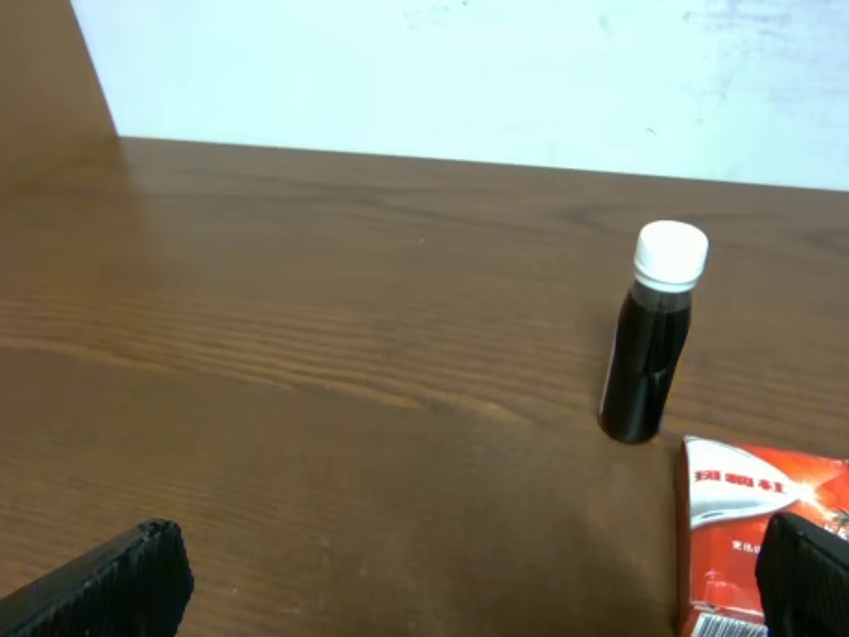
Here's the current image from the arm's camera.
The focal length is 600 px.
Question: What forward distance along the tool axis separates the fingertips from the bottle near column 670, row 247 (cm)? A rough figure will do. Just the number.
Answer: 17

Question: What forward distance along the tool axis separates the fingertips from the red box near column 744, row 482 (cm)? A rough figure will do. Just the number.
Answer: 13

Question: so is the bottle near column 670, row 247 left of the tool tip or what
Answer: No

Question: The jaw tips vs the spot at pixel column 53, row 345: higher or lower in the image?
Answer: Lower

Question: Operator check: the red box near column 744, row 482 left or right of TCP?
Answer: right

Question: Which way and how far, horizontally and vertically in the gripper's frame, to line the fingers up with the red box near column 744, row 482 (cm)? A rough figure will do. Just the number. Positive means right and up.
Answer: 12, -10

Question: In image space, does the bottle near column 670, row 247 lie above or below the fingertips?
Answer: Above

